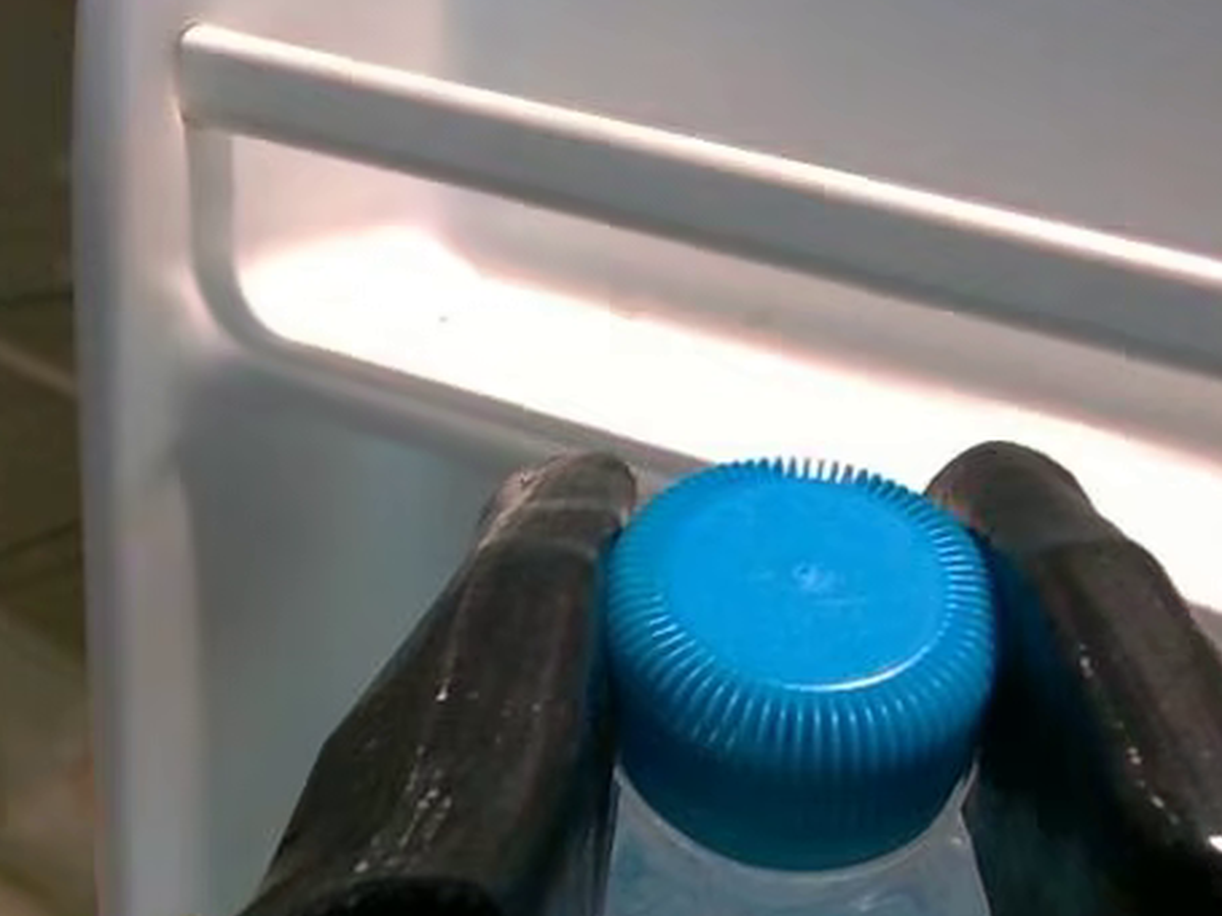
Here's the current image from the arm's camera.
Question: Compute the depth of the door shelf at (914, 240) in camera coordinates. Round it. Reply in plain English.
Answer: Its depth is about 15 cm.

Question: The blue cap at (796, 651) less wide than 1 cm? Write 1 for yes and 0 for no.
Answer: 0

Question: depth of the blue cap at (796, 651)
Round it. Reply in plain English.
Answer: It's roughly 7 cm from the lens.

